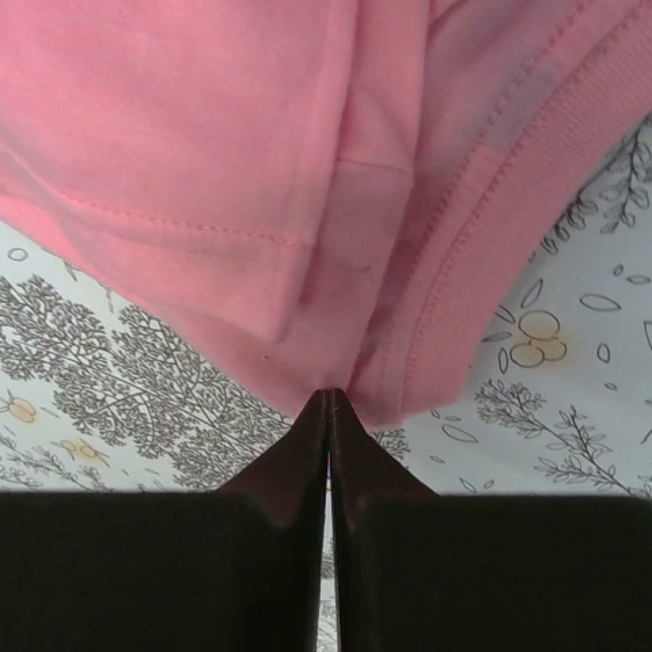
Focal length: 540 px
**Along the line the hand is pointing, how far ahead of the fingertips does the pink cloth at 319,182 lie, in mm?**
Along the tool axis, the pink cloth at 319,182 sits beyond the tool tip by 9 millimeters.

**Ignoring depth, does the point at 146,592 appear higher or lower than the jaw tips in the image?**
In the image, the point at 146,592 appears lower than the jaw tips.

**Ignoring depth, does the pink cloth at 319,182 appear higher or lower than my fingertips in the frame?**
The pink cloth at 319,182 is higher in the frame.

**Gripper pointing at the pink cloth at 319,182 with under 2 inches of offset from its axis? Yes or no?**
No.

